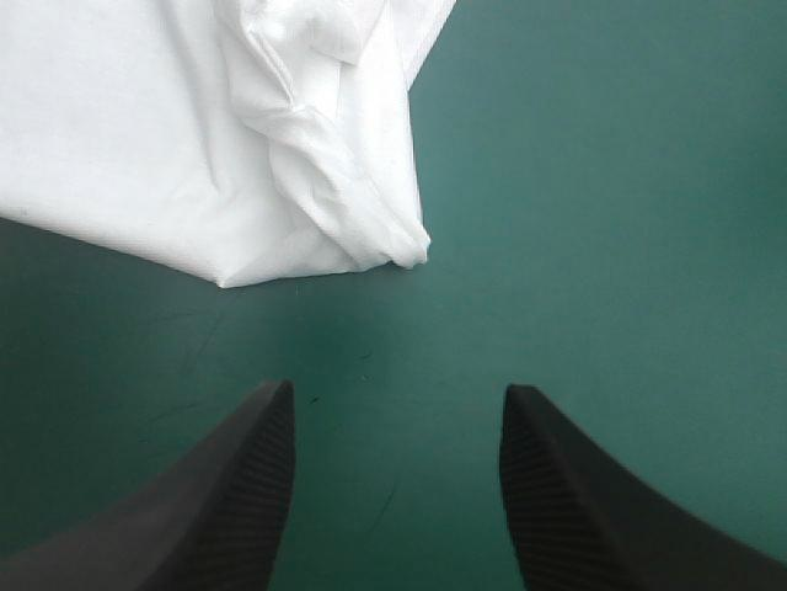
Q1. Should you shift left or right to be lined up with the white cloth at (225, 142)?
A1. left

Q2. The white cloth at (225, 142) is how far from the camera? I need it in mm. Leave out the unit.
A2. 297

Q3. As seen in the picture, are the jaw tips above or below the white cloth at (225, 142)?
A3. below

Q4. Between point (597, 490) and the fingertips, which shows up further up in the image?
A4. the fingertips

